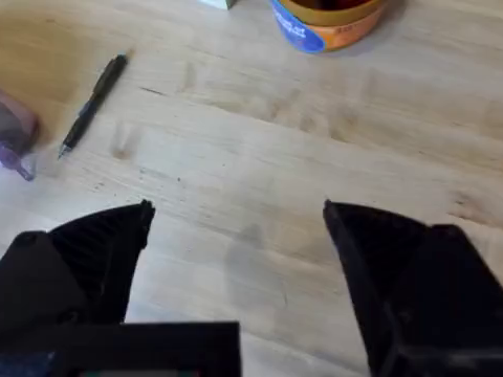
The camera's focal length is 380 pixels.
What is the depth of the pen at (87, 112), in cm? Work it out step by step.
Actual size ~ 14.6 cm
Edges: (61, 156), (123, 53)
Size in the image = sqrt((123 - 61)**2 + (156 - 53)**2) = 120 px
Distance from the camera = focal length * actual size / size in the image = 380 * 14.6 / 120 = 46.2 cm
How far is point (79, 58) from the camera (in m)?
0.48
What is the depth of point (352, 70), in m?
0.43
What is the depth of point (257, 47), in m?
0.46
